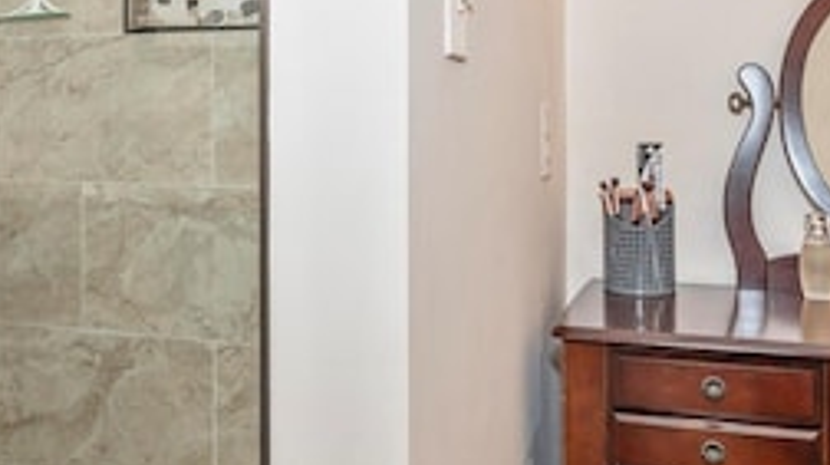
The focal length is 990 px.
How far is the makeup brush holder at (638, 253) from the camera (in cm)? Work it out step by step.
Edges: (637, 219), (637, 298)
Physical size ~ 13.6 cm
Apparent size = 298 - 219 = 79 px
Depth = focal length * physical size / apparent size = 990 * 13.6 / 79 = 170.4 cm
